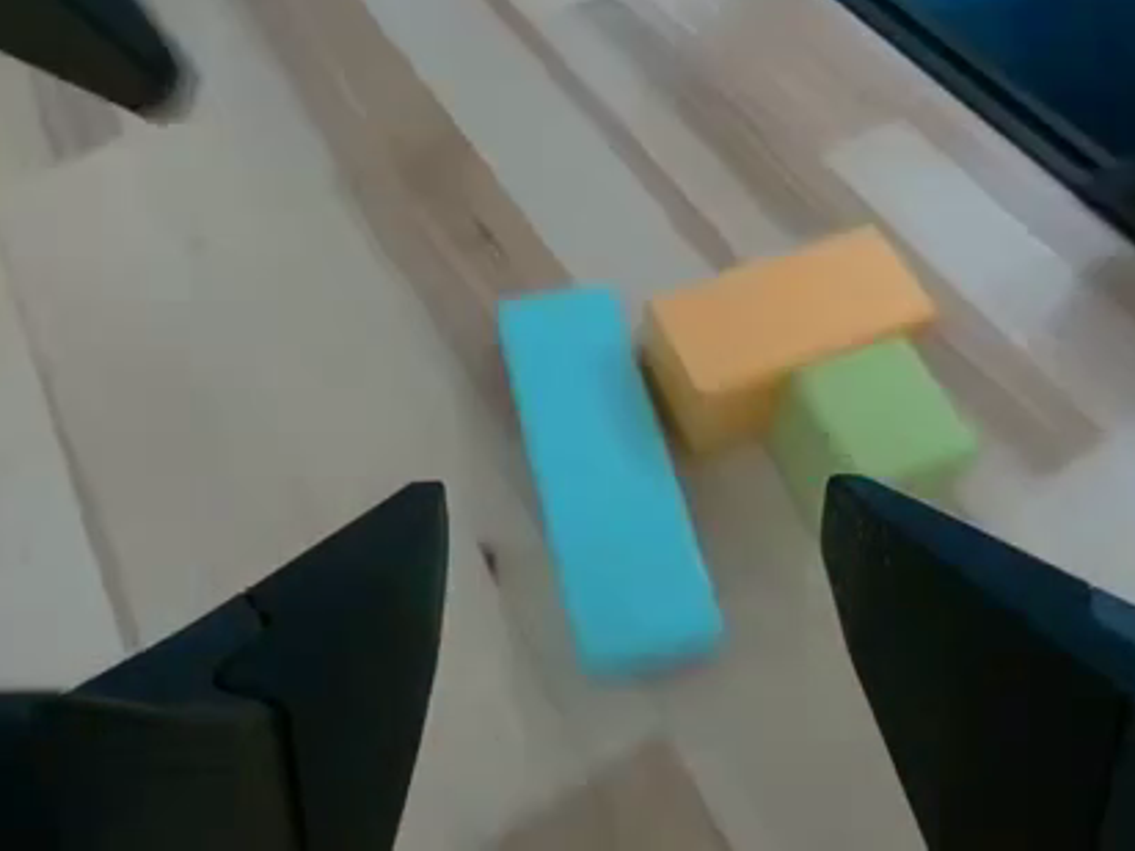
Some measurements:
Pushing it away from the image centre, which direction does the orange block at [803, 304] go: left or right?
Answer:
Right
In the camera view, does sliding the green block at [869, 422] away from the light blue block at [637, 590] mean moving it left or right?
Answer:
Right
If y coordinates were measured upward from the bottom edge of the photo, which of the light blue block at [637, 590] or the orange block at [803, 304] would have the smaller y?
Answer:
The light blue block
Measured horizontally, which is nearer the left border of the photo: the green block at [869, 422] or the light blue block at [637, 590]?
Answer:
The light blue block
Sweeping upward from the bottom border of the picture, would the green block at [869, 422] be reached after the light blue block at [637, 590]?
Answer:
Yes
